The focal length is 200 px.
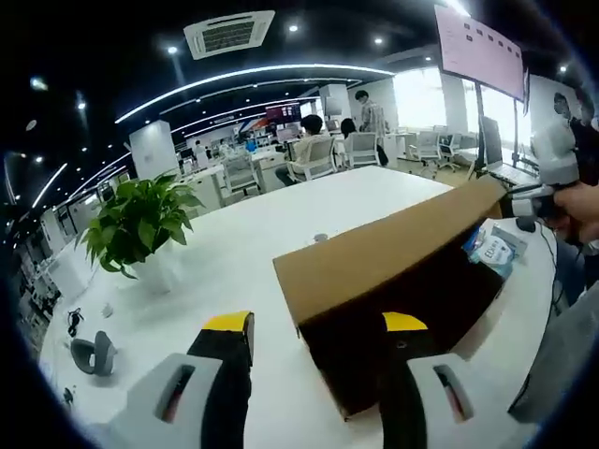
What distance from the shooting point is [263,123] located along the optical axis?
19.143ft

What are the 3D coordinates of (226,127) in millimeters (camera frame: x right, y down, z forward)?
(-2801, -3279, 5464)

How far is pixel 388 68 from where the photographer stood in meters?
3.74

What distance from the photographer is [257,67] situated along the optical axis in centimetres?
287.9

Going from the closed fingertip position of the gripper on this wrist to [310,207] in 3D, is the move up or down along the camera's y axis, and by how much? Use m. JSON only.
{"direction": "up", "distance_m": 0.129}

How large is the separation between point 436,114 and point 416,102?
2.257ft

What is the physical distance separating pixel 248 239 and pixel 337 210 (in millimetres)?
319

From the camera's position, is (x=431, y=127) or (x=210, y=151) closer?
(x=431, y=127)

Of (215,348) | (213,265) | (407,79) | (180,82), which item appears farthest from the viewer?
(407,79)

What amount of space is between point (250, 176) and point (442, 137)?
3975 mm

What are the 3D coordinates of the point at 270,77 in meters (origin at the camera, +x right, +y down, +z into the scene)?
(-1.074, -3.907, 3.962)

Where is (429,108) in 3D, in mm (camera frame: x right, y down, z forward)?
(2957, -2977, 3647)

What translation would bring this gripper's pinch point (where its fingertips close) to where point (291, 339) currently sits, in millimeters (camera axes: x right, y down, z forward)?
(-31, 136, 168)

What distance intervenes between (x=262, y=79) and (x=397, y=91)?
369.5 centimetres

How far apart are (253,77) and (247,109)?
1936 mm

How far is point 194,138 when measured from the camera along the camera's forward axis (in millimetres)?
5182

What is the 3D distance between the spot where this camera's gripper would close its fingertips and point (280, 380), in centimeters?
20.6

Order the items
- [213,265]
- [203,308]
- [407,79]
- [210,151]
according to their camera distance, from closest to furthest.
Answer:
[203,308] → [213,265] → [407,79] → [210,151]

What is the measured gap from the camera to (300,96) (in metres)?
6.26

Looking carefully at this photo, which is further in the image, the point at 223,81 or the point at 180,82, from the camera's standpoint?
the point at 223,81

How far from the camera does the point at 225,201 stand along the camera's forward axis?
3.14m

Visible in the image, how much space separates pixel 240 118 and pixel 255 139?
132.3 centimetres

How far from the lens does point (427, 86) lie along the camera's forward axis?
3.36 metres

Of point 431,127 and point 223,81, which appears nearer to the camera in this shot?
point 223,81

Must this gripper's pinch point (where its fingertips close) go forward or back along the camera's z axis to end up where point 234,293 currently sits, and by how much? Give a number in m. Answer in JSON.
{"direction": "forward", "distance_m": 0.283}

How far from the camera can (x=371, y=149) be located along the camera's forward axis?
2857mm

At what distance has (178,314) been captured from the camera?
0.35 m
